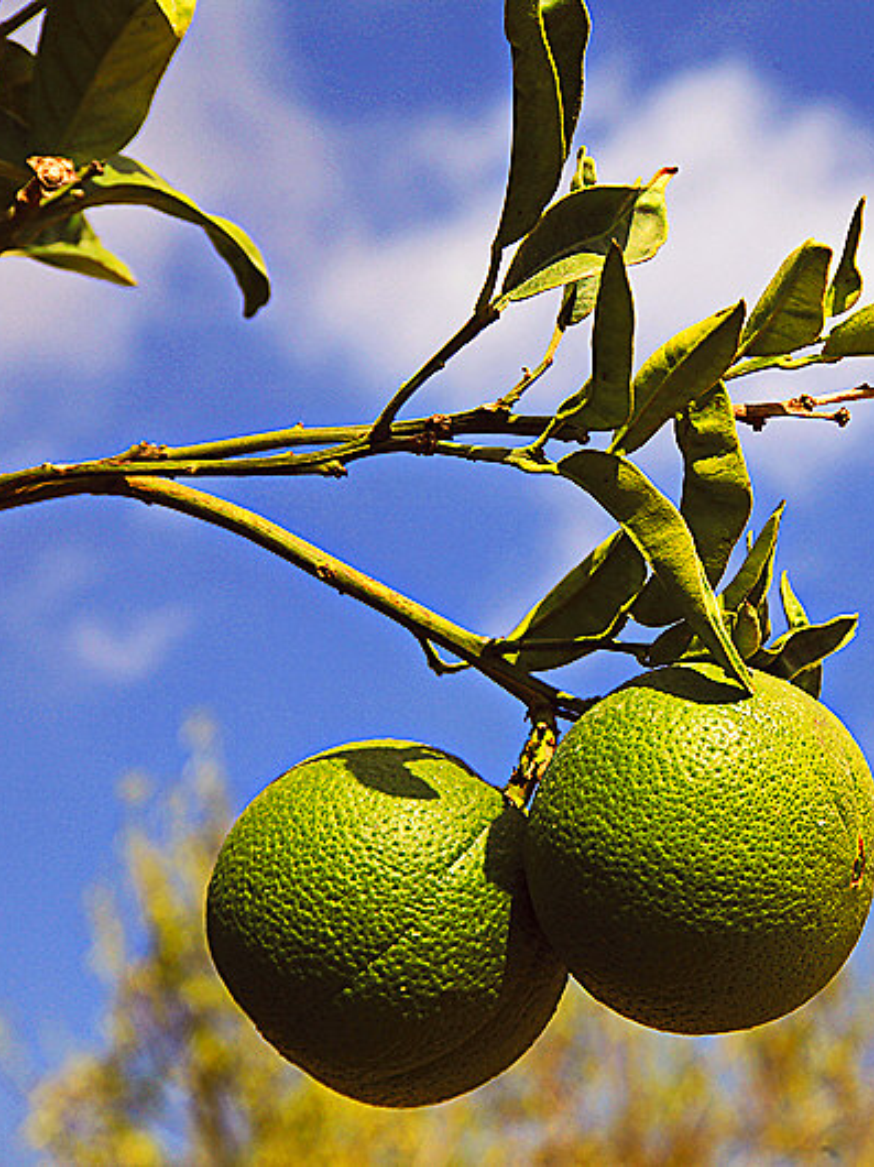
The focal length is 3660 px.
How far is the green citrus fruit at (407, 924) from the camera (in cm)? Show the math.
Endpoints: (389, 739), (389, 1109)
Physical span ≈ 6.9 cm
Apparent span = 1109 − 739 = 370 px
Depth = focal length × physical span ÷ apparent span = 3660 × 6.9 ÷ 370 = 68.3 cm
